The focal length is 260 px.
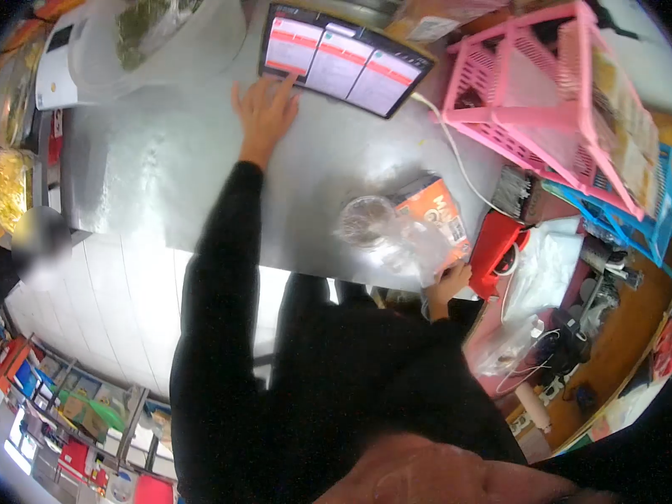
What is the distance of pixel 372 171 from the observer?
470 mm

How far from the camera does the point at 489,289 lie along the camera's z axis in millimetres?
536

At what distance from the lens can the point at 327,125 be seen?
42.6 cm

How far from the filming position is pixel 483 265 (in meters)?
0.540

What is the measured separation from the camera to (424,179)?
48.4 centimetres

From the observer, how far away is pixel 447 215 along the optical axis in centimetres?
45.0

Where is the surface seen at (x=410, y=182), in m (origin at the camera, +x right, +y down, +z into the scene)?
(0.147, -0.140, 0.489)

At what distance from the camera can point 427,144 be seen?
45.1 centimetres

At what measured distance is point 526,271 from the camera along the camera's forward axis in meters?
0.529

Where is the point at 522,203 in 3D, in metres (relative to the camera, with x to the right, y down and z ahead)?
(0.474, -0.127, 0.523)

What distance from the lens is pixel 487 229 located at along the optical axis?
53.4 cm

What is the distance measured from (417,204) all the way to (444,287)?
0.222m

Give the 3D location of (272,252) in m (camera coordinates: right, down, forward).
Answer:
(-0.127, 0.000, 0.507)
